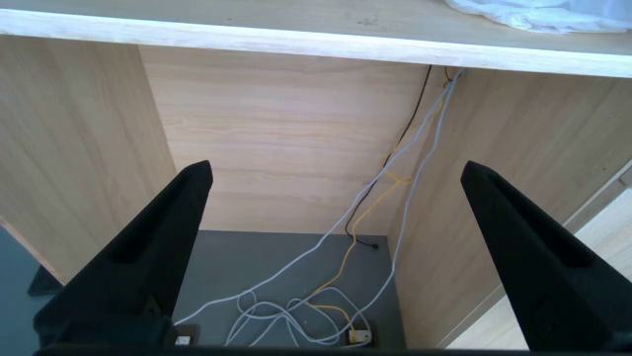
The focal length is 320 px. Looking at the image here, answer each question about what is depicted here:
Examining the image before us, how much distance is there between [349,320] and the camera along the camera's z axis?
1.02 m

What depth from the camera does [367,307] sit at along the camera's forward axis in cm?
104.6

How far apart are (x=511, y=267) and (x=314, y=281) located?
40.58 inches

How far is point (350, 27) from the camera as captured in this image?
10.64 inches

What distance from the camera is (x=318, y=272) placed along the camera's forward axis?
1.10m

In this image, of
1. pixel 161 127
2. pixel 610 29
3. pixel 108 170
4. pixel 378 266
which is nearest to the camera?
pixel 610 29

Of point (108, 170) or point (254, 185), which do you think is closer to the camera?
point (108, 170)

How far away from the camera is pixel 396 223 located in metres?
1.11

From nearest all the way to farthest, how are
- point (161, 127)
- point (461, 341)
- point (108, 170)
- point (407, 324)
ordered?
1. point (108, 170)
2. point (461, 341)
3. point (161, 127)
4. point (407, 324)

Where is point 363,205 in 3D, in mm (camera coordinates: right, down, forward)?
(154, 57, 1083)

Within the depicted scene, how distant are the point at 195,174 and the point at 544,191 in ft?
1.76

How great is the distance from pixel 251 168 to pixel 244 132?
5.21 inches

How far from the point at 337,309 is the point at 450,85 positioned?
0.72 metres

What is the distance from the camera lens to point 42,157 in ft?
1.57

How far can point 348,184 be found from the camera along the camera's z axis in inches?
40.02

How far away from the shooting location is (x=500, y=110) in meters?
0.60

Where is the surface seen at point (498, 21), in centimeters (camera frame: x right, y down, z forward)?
(16.5, -15.2, 30.0)

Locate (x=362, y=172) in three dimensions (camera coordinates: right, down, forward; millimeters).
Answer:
(136, -45, 980)

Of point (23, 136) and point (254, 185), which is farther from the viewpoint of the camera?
point (254, 185)

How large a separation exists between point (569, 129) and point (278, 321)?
2.863 ft

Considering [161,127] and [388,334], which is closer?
[161,127]

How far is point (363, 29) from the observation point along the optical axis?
10.60 inches

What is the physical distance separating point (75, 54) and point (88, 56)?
30mm
